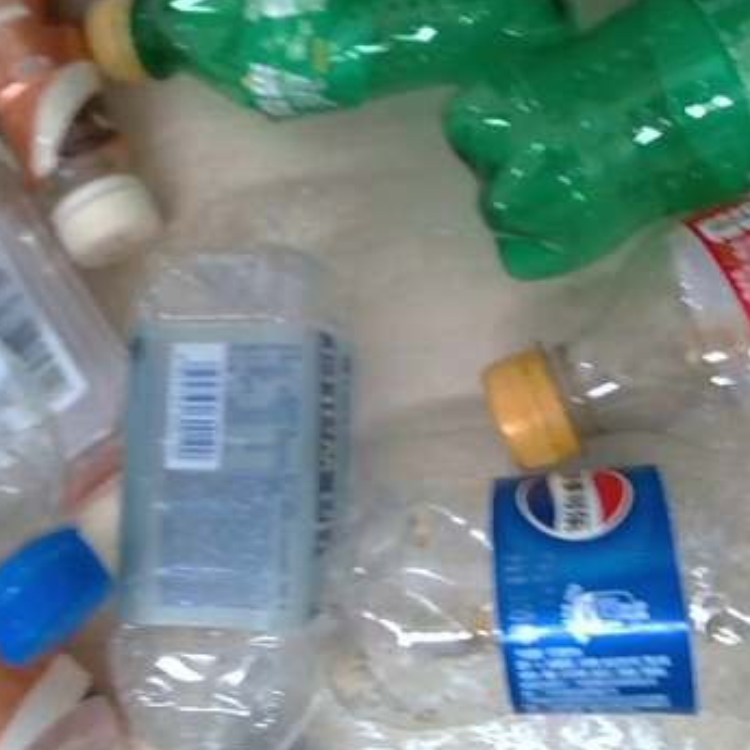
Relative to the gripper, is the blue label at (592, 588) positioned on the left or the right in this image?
right

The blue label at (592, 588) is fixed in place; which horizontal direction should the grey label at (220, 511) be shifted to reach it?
right

